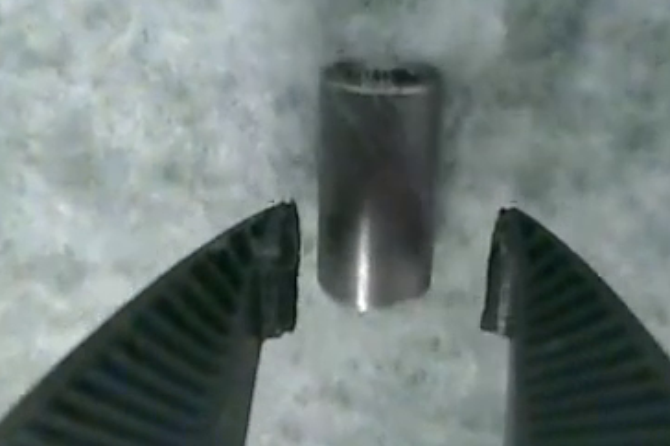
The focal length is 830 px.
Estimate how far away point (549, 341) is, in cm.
9.9
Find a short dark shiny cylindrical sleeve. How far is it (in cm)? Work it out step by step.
Pixel: (380, 176)
Opposite edges: (370, 309), (383, 68)
Apparent size = √((383 - 370)² + (309 - 68)²) = 241 px
Real size ≈ 3.6 cm
Depth = focal length × real size / apparent size = 830 × 3.6 / 241 = 12.4 cm
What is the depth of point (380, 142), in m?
0.121
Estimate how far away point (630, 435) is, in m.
0.085
